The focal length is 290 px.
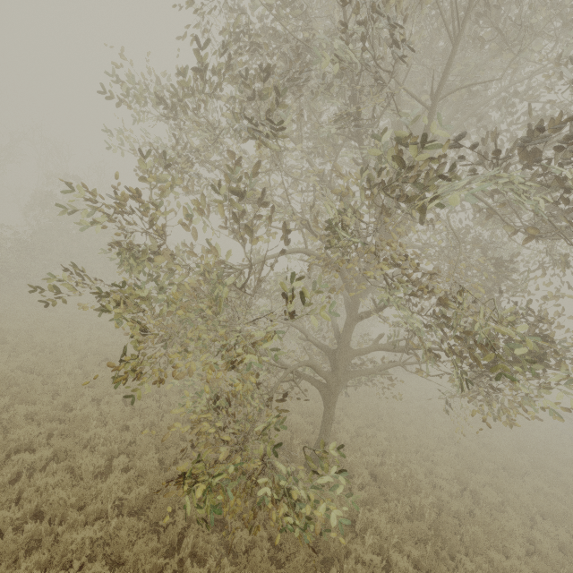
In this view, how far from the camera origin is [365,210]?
216 inches

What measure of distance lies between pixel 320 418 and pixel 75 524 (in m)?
8.49

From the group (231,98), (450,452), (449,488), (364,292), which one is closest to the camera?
(231,98)

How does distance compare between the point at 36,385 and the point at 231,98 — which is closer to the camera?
the point at 231,98

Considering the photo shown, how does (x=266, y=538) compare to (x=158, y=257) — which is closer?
(x=158, y=257)

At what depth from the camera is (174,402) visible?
10523mm

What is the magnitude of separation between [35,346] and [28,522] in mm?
8638

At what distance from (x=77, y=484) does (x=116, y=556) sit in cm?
229

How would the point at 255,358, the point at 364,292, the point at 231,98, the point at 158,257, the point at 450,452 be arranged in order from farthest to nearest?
the point at 450,452
the point at 364,292
the point at 158,257
the point at 231,98
the point at 255,358

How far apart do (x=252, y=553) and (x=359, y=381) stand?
7.35 m

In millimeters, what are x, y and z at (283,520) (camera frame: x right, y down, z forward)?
(-49, 3636, 4449)

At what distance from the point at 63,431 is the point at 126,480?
8.99 feet

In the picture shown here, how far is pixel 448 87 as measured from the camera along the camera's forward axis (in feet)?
26.1

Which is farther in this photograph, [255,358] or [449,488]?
[449,488]

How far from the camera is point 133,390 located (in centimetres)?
470

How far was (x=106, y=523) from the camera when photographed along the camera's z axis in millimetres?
6301

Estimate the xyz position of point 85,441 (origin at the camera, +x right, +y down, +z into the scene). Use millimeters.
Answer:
(-5618, 4342, 8008)

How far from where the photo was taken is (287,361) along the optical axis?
17.9 m

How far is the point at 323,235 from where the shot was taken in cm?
568

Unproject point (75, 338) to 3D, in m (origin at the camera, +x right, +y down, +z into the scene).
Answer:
(-10.07, 2.50, 13.69)

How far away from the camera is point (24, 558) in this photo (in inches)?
199

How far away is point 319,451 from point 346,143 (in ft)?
24.2

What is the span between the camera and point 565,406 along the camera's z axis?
82.0 feet
